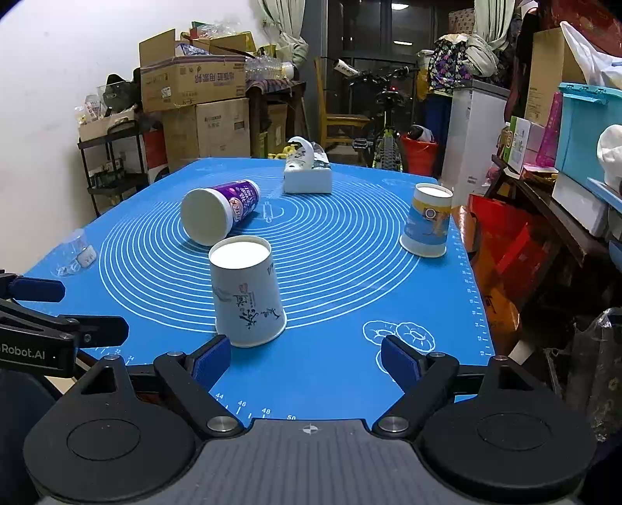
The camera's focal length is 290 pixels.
I want to know how far the white cup at <247, 295> is from the purple cup at <220, 215>. Measure in centimeters. Roughly is fine. Say it as you would aloud.
Eighteen centimetres
Compute the norm of the vector from the blue mat at <341, 279> to the point at <398, 317>. Measure in centimeters. Roughly is fine. Say it as you would aloud.
Eight centimetres
which is nearer, the white cup at <247, 295> or the purple cup at <220, 215>
The white cup
Is the blue mat at <341, 279> farther from the camera than the point at <394, 30>?
Nope
Say the depth of the point at <442, 123>. Measure in centimeters. Roughly is fine. Say it as you would aloud.
One hundred ninety-two centimetres
depth from camera for the point at <398, 317>
Measure in centimeters. Roughly is fine. Say it as you would aloud.
Twenty-eight centimetres
Is the point at <201, 282> farther from the camera than the point at <168, 246>, or is it the other way around?
The point at <168, 246>
